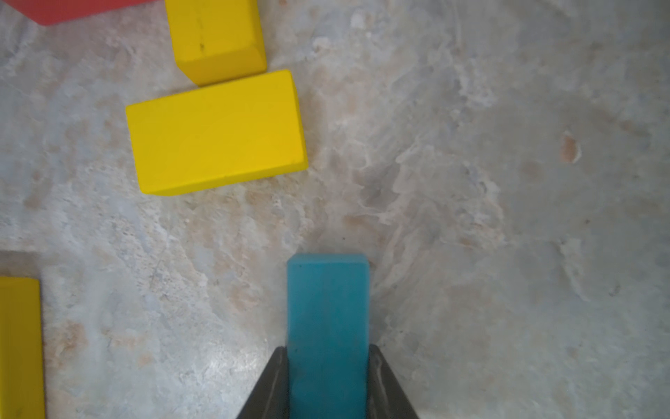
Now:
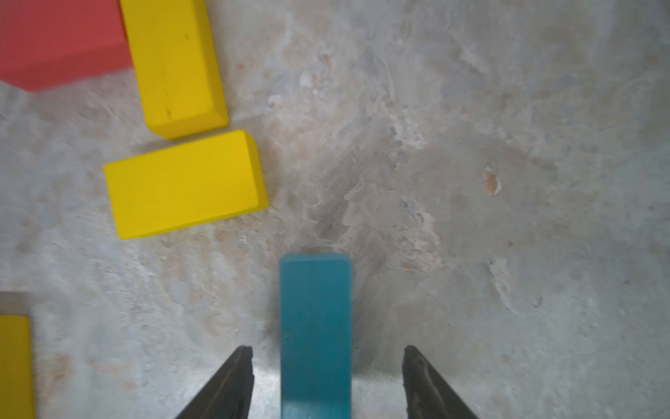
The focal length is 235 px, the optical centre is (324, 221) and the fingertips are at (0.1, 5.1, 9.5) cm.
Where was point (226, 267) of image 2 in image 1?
[257, 234]
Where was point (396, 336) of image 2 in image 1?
[446, 321]
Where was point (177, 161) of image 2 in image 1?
[210, 104]
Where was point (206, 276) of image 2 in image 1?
[235, 243]
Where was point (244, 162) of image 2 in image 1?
[288, 108]
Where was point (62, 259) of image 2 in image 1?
[76, 217]
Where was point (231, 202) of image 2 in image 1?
[271, 155]
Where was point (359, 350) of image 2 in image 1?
[404, 334]
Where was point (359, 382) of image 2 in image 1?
[401, 370]
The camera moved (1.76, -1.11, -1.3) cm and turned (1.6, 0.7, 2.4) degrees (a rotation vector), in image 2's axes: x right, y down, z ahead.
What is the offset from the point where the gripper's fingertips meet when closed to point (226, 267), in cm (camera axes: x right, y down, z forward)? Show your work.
Same point in image 1: (257, 234)
Lens distortion: small
Corrected for the turn = (257, 234) rotated by (-1.6, -0.7, -2.4) degrees = (254, 244)
Disparity in x = 254 - 226 = 28 px
Pixels from centre = 254 - 324 = -70 px
Depth = (focal length · move right - pixels from centre · move ahead) / disparity = (235 · 1.76 - (-70) · (-1.3)) / 28 = (413.6 - 91) / 28 = 322.6 / 28 = 11.5 cm
Right of the camera ≈ -4.8 cm
Down from the camera ≈ 2.1 cm
From the fingertips = (right, down, depth) - fingertips = (-4.8, 2.1, 11.5) - (0.1, 5.1, 9.5) = (-4.9, -3.0, 2.0) cm
If I closed now, would that point be between the fingertips? no
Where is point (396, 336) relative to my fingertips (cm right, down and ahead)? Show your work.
Same point in image 1: (446, 321)
Lens distortion: small
Corrected for the turn = (446, 321) rotated by (-1.6, -0.7, -2.4) degrees = (448, 323)
Disparity in x = 448 - 396 = 52 px
Pixels from centre = 448 - 324 = 124 px
Depth = (focal length · move right - pixels from centre · move ahead) / disparity = (235 · 1.76 - 124 · (-1.3)) / 52 = (413.6 - (-161.2)) / 52 = 574.8 / 52 = 11.1 cm
Right of the camera ≈ 3.4 cm
Down from the camera ≈ 5.0 cm
From the fingertips = (right, down, depth) - fingertips = (3.4, 5.0, 11.1) - (0.1, 5.1, 9.5) = (3.3, -0.1, 1.6) cm
If I closed now, would that point be between the fingertips? maybe
